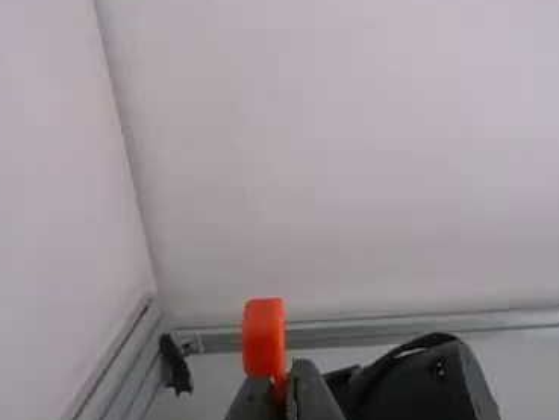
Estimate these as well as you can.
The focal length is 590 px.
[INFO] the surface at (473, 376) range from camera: 10.9 inches.
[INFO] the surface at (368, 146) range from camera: 35.7 inches.
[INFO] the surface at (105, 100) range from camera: 35.5 inches.
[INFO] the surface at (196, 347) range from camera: 40.4 inches.
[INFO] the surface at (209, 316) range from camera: 40.9 inches.
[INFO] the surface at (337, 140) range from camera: 35.8 inches.
